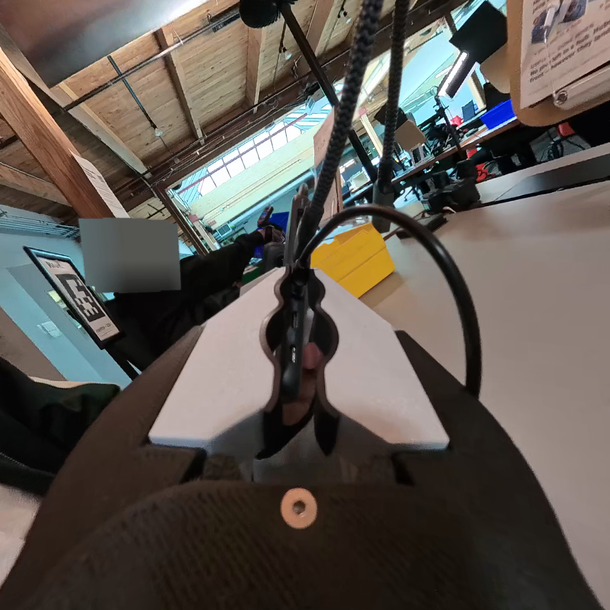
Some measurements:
Query: Depth comparison between point x=219, y=527 and point x=605, y=129: which is farther? Format: JSON
Result: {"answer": "point x=605, y=129"}
Query: Which of these two is further from the camera: point x=558, y=86, point x=444, y=217? Format: JSON
Result: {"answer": "point x=444, y=217"}
Query: For this image, determine the depth of point x=404, y=398. I need it in cm. Format: JSON
Result: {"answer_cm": 7.4}
